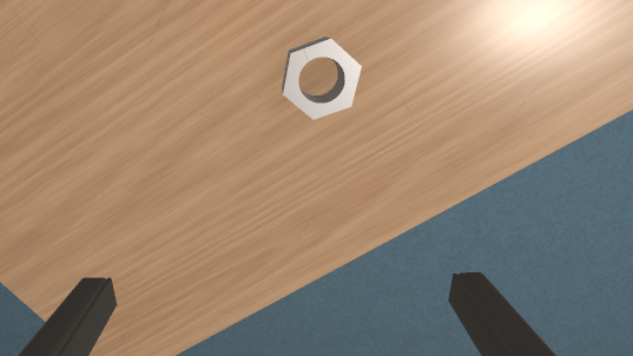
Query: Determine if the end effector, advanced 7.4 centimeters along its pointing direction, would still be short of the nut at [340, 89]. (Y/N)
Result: Y
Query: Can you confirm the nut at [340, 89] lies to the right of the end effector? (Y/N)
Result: Y
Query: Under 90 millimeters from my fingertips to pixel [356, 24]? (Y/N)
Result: N
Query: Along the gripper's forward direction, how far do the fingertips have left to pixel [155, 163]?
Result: Looks like 11.7 centimeters.
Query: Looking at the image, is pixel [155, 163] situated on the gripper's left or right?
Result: Pixel [155, 163]? left.
